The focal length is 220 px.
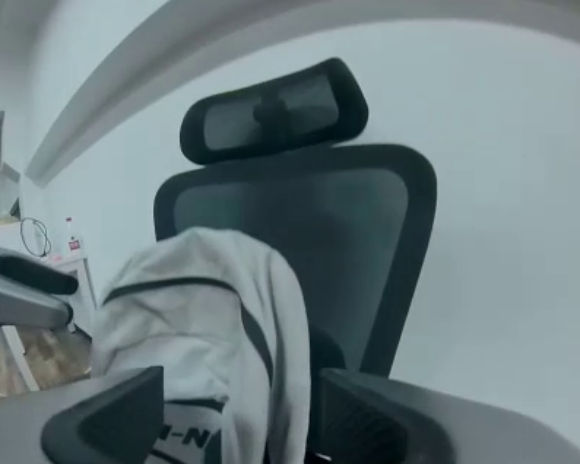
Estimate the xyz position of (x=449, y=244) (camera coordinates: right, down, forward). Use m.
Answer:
(0.255, 0.015, 0.329)

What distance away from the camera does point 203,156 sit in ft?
1.36

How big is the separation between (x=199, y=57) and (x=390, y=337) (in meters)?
0.78

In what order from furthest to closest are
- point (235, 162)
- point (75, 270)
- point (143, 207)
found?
1. point (75, 270)
2. point (143, 207)
3. point (235, 162)

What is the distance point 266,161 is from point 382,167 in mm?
190

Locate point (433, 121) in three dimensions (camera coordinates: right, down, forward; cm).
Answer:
(25.3, -19.1, 34.8)

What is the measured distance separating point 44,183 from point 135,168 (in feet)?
4.63

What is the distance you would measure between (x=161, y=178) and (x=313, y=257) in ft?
1.73

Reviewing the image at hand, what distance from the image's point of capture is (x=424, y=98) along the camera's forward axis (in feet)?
1.14

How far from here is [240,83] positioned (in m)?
0.47

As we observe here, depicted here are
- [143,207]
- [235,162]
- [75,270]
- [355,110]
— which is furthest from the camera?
[75,270]

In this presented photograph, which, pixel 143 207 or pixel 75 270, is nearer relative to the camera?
pixel 143 207

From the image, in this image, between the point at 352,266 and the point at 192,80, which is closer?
the point at 352,266

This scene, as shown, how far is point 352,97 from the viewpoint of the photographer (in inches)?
12.56

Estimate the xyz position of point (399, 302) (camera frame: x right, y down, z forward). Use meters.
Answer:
(0.166, 0.101, 0.313)

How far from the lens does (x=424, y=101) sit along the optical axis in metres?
0.35

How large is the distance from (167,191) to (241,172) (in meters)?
0.18

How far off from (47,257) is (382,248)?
4.795 feet

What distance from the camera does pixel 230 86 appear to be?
0.48 metres

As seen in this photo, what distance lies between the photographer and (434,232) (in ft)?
1.11

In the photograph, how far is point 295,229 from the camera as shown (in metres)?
0.37

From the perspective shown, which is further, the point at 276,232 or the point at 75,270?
the point at 75,270

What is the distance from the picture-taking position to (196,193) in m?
0.42
